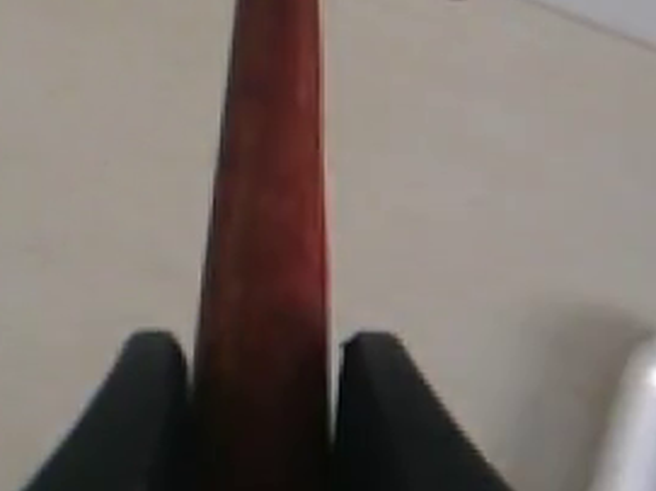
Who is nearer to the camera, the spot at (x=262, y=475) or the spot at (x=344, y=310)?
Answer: The spot at (x=262, y=475).
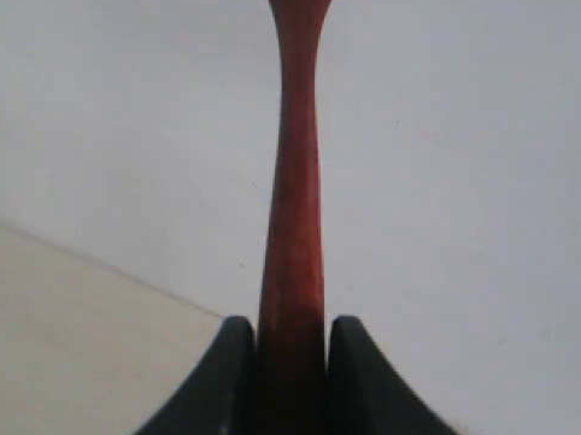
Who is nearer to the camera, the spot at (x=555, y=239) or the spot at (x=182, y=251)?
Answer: The spot at (x=555, y=239).
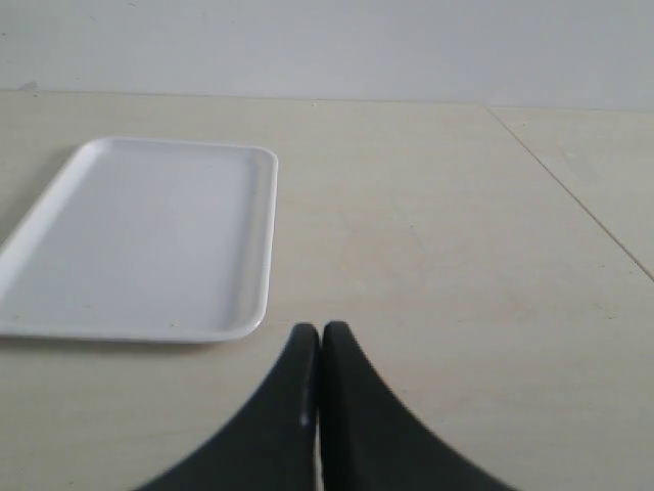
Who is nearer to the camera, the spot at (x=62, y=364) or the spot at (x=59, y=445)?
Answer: The spot at (x=59, y=445).
